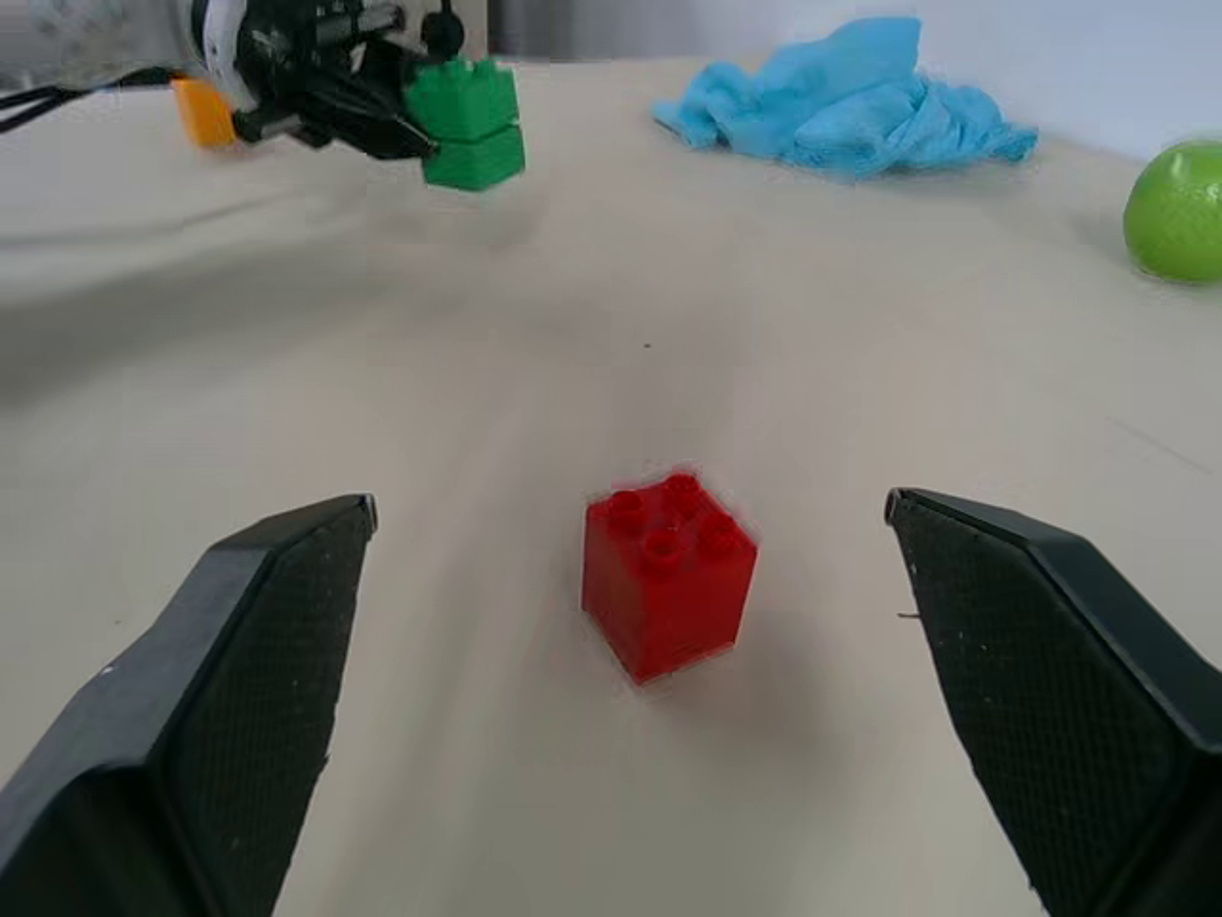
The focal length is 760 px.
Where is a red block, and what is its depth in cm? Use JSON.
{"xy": [669, 554], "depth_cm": 16.8}
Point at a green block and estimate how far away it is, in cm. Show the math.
Location: (464, 104)
Endpoints: (405, 100), (516, 100)
Size in pixels = 516 − 405 = 111 px
Real size ≈ 5.5 cm
Distance = focal length × real size / size in pixels = 760 × 5.5 / 111 = 37.7 cm
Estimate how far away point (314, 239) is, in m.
0.38
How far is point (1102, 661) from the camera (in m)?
0.06
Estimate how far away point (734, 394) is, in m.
0.29
